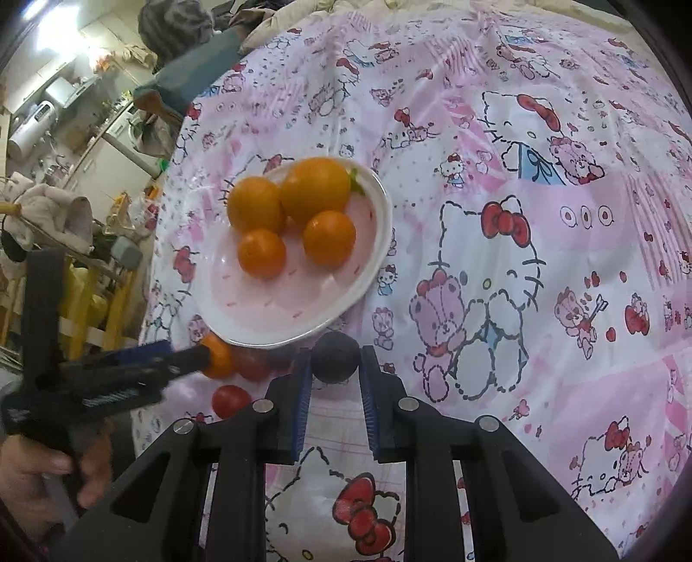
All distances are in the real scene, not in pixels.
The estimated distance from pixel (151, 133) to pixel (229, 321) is 0.78 m.
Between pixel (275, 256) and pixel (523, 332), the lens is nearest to pixel (523, 332).
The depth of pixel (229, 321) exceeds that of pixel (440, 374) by 0.06 m.
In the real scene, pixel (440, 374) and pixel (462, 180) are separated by 0.15 m, point to point.
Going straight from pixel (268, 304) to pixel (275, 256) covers 0.04 m.
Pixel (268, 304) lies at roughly 0.23 m from the camera.
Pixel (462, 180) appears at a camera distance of 0.18 m.
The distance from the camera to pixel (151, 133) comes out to 0.57 m.
